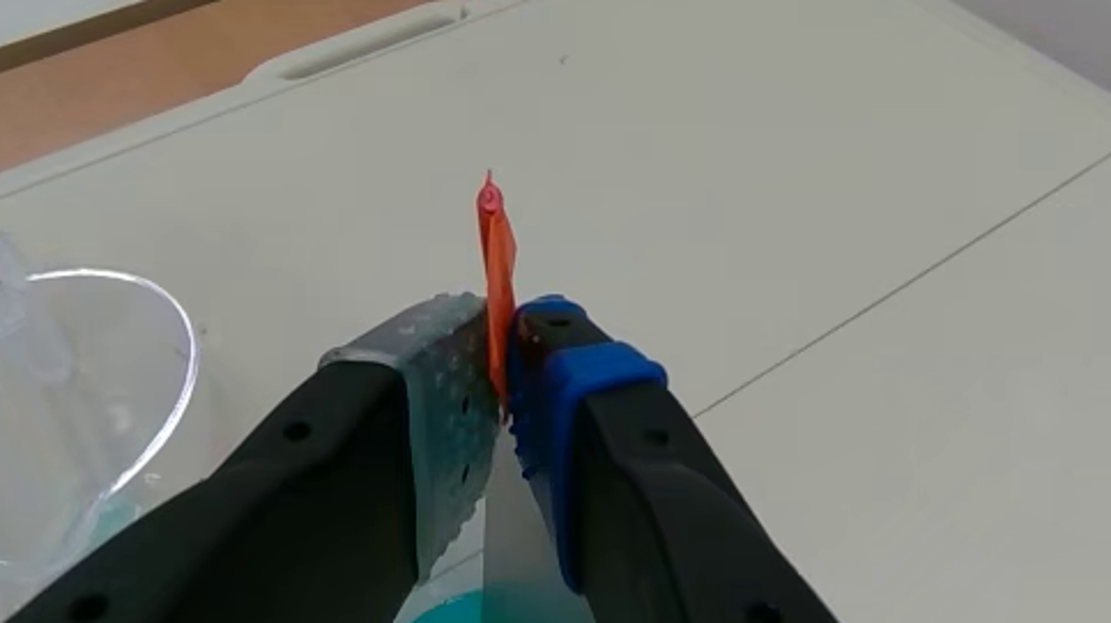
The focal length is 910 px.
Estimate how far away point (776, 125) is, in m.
0.416
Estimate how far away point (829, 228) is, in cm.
37.5
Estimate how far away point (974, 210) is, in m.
0.383
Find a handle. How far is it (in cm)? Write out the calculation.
Position in the image: (410, 24)
Edge pixels: (249, 82), (466, 5)
Size in pixels = sqrt((466 - 249)**2 + (82 - 5)**2) = 230 px
True size ~ 12.1 cm
Distance from the camera = focal length * true size / size in pixels = 910 * 12.1 / 230 = 47.9 cm
